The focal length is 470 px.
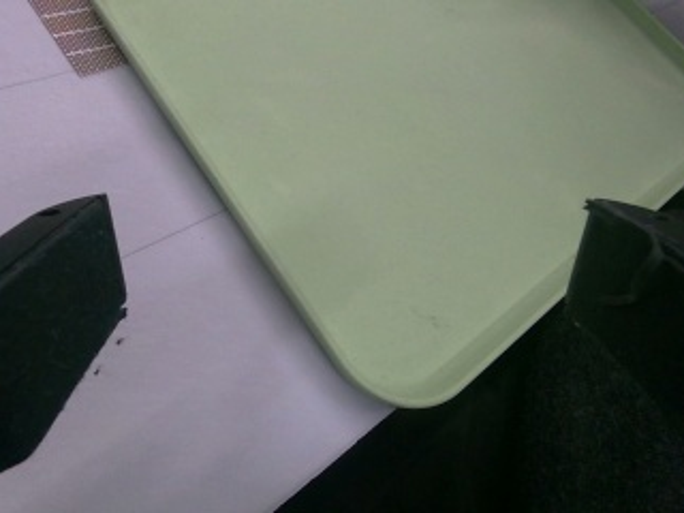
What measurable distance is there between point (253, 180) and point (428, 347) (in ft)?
0.342

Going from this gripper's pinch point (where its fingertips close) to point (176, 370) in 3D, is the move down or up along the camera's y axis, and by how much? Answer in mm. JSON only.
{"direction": "down", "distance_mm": 45}

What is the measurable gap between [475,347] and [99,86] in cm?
20.2

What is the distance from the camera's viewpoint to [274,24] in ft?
0.819

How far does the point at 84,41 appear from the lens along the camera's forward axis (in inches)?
8.18

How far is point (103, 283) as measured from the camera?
0.081 m

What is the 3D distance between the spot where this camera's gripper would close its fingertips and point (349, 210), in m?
0.107

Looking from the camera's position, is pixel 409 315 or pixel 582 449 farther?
pixel 582 449

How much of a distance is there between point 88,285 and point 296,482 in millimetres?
114

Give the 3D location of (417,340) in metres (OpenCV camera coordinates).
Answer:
(0.031, 0.035, 0.197)

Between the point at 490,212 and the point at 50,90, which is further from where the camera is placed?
the point at 490,212

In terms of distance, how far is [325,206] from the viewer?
211 mm

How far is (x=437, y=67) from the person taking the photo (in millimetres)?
279

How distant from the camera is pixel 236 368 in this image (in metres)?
0.169

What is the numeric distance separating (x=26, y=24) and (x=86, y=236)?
19.0cm

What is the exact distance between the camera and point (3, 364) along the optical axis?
58mm

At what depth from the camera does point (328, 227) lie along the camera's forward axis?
0.206 meters

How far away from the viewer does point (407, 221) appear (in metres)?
0.222

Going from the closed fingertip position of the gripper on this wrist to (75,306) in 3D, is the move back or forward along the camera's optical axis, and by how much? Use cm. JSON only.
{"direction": "back", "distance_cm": 3.5}

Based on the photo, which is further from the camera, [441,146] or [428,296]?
[441,146]

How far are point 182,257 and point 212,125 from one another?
0.220 ft

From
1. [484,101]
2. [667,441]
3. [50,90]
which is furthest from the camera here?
[484,101]

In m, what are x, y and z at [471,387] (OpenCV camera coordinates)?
(0.071, 0.072, 0.258)

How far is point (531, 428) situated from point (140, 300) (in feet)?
0.676

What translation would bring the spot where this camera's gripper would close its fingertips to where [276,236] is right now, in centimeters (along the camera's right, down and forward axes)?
(-2.6, -0.4, 8.8)

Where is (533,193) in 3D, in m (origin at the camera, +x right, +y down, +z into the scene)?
(0.104, -0.034, 0.259)

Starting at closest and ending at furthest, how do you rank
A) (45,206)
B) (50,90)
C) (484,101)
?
(45,206) → (50,90) → (484,101)
